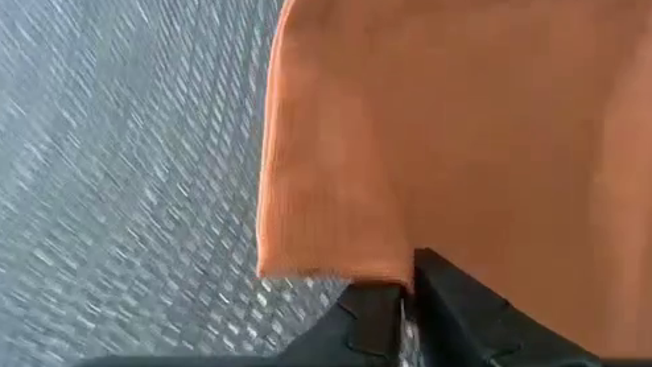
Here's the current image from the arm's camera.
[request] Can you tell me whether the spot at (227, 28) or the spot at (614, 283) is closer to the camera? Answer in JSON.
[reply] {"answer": "spot at (614, 283)"}
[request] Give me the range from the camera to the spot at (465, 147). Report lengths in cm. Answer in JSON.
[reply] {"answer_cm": 14.0}
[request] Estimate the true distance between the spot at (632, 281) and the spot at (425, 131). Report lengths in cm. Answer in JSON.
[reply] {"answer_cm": 7.9}
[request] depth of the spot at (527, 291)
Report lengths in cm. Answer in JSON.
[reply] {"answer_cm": 12.7}
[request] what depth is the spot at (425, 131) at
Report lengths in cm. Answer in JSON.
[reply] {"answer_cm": 14.4}
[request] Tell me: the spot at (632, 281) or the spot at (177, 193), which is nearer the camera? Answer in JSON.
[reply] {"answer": "spot at (632, 281)"}
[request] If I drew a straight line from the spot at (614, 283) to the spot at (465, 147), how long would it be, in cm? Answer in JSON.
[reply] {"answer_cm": 6.2}
